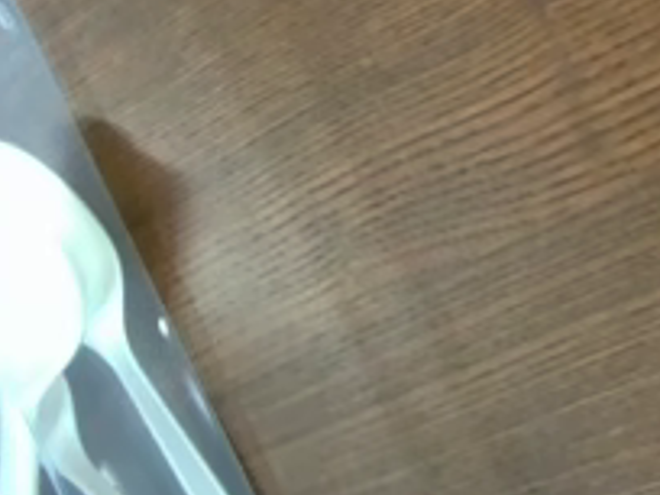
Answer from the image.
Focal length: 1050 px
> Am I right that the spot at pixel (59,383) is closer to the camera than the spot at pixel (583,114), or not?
nope
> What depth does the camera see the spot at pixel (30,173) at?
approx. 302 millimeters
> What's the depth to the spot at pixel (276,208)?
approx. 286 millimeters
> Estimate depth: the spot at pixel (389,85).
approx. 265 millimeters
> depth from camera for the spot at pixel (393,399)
approx. 279 millimeters
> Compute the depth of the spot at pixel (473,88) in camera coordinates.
approx. 254 millimeters
